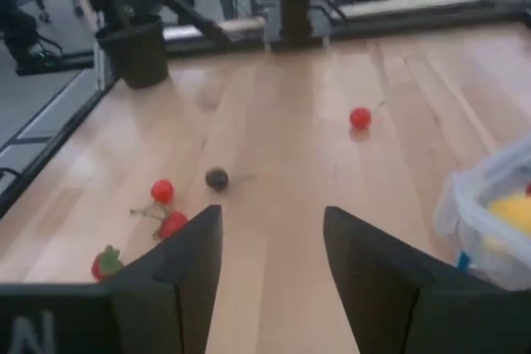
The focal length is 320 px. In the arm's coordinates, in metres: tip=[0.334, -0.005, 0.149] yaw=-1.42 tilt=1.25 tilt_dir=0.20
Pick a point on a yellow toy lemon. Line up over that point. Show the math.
Yellow toy lemon: pixel (523, 210)
Going straight down, the gripper lands: below the image
Error right in the image ≈ 0.173 m
Error up in the image ≈ 0.082 m
Image right, in the arm's axes = (cos(yaw), sin(yaw)) = (cos(-1.42), sin(-1.42)) = (0.150, -0.989)
Image up, in the arm's axes = (-sin(yaw), cos(yaw)) = (0.989, 0.150)
Move = error right × image right + error up × image up = 0.173 × (0.150, -0.989) + 0.082 × (0.989, 0.150) = (0.107, -0.159) m
New position = tip + move = (0.334, -0.005) + (0.107, -0.159) = (0.441, -0.164) m
Distance to move = √(0.107² + (-0.159)²) = 0.192 m
Lined up already (within 0.02 m)? 0.192 ≥ 0.02, so no
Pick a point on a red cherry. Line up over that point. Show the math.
Red cherry: pixel (162, 186)
Going straight down, the gripper lands: below the image
Error right in the image ≈ -0.118 m
Error up in the image ≈ 0.189 m
Image right, in the arm's axes = (cos(yaw), sin(yaw)) = (cos(-1.42), sin(-1.42)) = (0.150, -0.989)
Image up, in the arm's axes = (-sin(yaw), cos(yaw)) = (0.989, 0.150)
Move = error right × image right + error up × image up = -0.118 × (0.150, -0.989) + 0.189 × (0.989, 0.150) = (0.169, 0.145) m
New position = tip + move = (0.334, -0.005) + (0.169, 0.145) = (0.503, 0.140) m
Distance to move = √(0.169² + 0.145²) = 0.223 m
Lined up already (within 0.02 m)? 0.223 ≥ 0.02, so no
